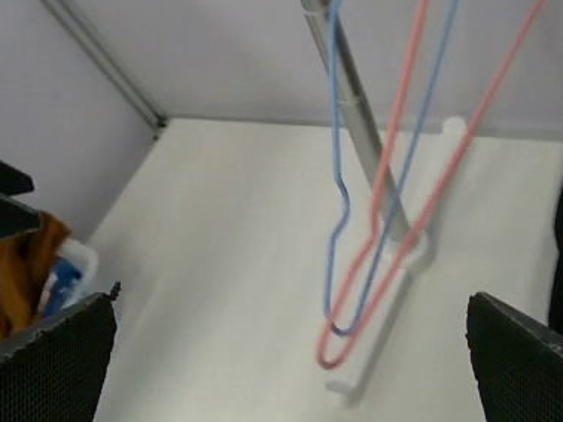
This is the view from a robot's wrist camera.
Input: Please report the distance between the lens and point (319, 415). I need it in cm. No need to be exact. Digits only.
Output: 58
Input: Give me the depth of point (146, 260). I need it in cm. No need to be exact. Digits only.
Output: 83
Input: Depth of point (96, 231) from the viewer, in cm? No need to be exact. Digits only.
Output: 93
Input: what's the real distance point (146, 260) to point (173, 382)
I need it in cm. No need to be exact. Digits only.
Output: 21
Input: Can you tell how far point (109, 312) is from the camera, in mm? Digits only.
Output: 149
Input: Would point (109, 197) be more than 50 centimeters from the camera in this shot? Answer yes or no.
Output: Yes.
